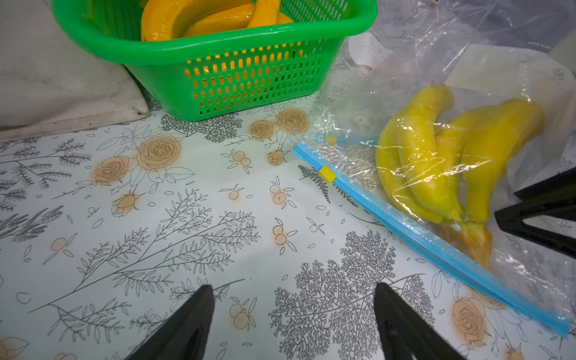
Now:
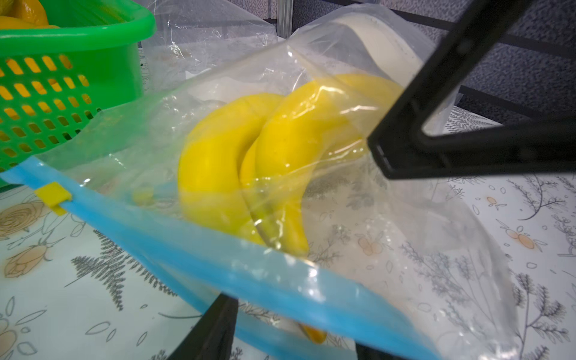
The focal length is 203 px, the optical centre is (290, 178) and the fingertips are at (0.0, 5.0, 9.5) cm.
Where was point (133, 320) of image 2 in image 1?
[337, 211]
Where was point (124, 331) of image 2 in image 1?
[333, 214]
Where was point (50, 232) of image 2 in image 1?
[282, 144]
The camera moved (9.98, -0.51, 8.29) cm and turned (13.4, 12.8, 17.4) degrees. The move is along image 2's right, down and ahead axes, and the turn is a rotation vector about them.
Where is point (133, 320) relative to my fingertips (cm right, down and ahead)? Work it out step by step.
Match in image 1: (337, 211)
Lens distortion: small
Without the rotation = (337, 211) rotated by (-13.4, -12.8, -17.4) degrees = (308, 251)
Disparity in x = 308 - 133 = 175 px
Pixels from centre = 308 - 290 = 18 px
Depth = (focal length × move right - pixels from centre × move ahead) / disparity = (203 × 9.98 - 18 × 8.29) / 175 = (2025.94 - 149.22) / 175 = 1876.72 / 175 = 10.7 cm
Right of the camera ≈ -8.3 cm
Down from the camera ≈ 7.1 cm
Offset = (right, down, depth) - fingertips = (-8.3, 7.1, 10.7) - (0.0, 5.0, 9.5) = (-8.3, 2.1, 1.2) cm
Between the fingers? no
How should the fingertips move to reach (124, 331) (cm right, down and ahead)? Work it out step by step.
Match in image 1: (333, 214)
Lens distortion: small
Without the rotation = (333, 214) rotated by (-13.4, -12.8, -17.4) degrees = (305, 255)
Disparity in x = 305 - 124 = 181 px
Pixels from centre = 305 - 290 = 15 px
Depth = (focal length × move right - pixels from centre × move ahead) / disparity = (203 × 9.98 - 15 × 8.29) / 181 = (2025.94 - 124.35) / 181 = 1901.59 / 181 = 10.5 cm
Right of the camera ≈ -8.6 cm
Down from the camera ≈ 7.4 cm
Offset = (right, down, depth) - fingertips = (-8.6, 7.4, 10.5) - (0.0, 5.0, 9.5) = (-8.6, 2.4, 1.0) cm
Between the fingers? no
